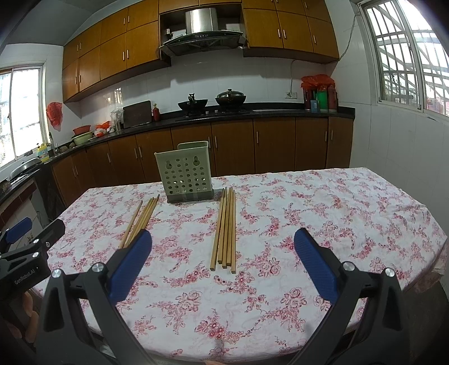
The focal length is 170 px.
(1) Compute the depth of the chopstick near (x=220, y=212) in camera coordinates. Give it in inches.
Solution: 15.5 in.
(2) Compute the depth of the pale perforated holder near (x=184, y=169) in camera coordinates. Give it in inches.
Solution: 16.5 in.
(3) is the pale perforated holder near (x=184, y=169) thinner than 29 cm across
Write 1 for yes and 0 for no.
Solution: 1
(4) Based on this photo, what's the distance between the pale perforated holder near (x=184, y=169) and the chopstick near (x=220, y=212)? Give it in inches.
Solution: 5.4 in.
